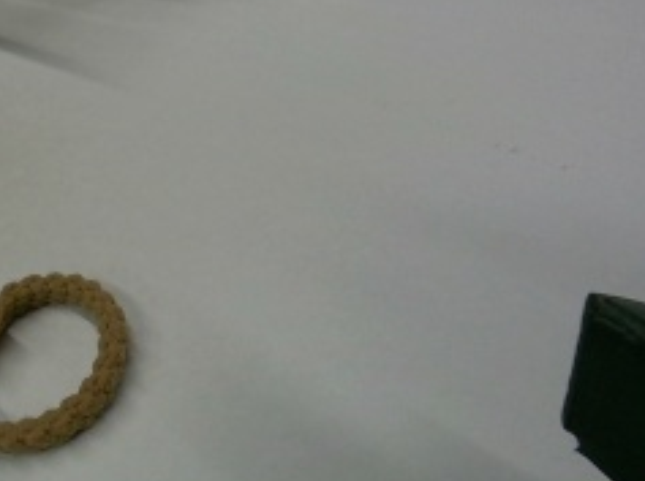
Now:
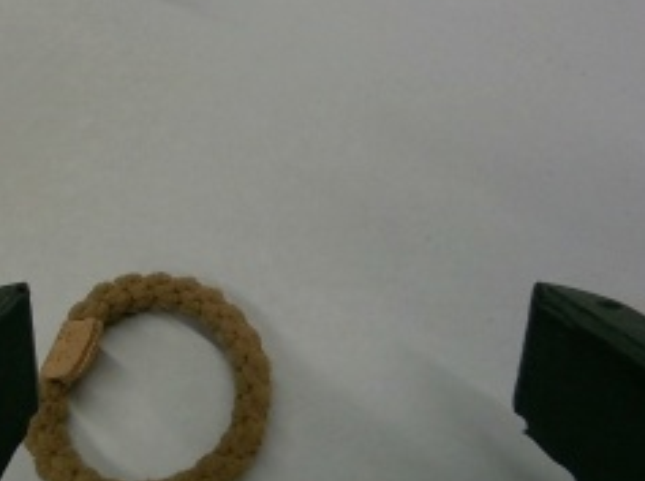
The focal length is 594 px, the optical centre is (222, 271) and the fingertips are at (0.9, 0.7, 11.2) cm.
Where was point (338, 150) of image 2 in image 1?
[209, 180]
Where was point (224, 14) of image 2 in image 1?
[135, 88]
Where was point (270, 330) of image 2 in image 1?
[136, 309]
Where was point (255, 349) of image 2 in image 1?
[117, 321]
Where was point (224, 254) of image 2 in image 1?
[111, 260]
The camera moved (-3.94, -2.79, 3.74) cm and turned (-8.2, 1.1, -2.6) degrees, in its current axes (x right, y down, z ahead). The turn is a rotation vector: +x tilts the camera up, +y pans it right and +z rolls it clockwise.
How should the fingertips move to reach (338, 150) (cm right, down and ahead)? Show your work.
Match in image 1: (209, 180)
Lens distortion: small
With the camera's turn undone = (209, 180) rotated by (8.2, -1.1, 2.6) degrees = (203, 90)
Disparity in x = 203 - 338 = -135 px
Pixels from centre = 203 - 222 = -19 px
Depth = (focal length * move right - pixels from centre * move ahead) / disparity = (594 * (-3.94) - (-19) * 3.74) / (-135) = (-2340.36 - (-71.06)) / (-135) = -2269.3 / (-135) = 16.8 cm
Right of the camera = (x - centre x) * depth / focal length = (338 - 222) * 16.8 / 594 = 3.3 cm
Down from the camera = (y - centre y) * depth / focal length = (150 - 271) * 16.8 / 594 = -3.4 cm
Offset = (right, down, depth) - fingertips = (3.3, -3.4, 16.8) - (0.9, 0.7, 11.2) = (2.4, -4.1, 5.6) cm
Between the fingers? no
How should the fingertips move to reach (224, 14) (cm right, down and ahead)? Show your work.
Match in image 1: (135, 88)
Lens distortion: small
With the camera's turn undone = (135, 88) rotated by (8.2, -1.1, 2.6) degrees = (129, -15)
Disparity in x = 129 - 224 = -95 px
Pixels from centre = 129 - 222 = -93 px
Depth = (focal length * move right - pixels from centre * move ahead) / disparity = (594 * (-3.94) - (-93) * 3.74) / (-95) = (-2340.36 - (-347.82)) / (-95) = -1992.54 / (-95) = 21.0 cm
Right of the camera = (x - centre x) * depth / focal length = (224 - 222) * 21.0 / 594 = 0.1 cm
Down from the camera = (y - centre y) * depth / focal length = (14 - 271) * 21.0 / 594 = -9.1 cm
Offset = (right, down, depth) - fingertips = (0.1, -9.1, 21.0) - (0.9, 0.7, 11.2) = (-0.8, -9.8, 9.8) cm
Between the fingers? no
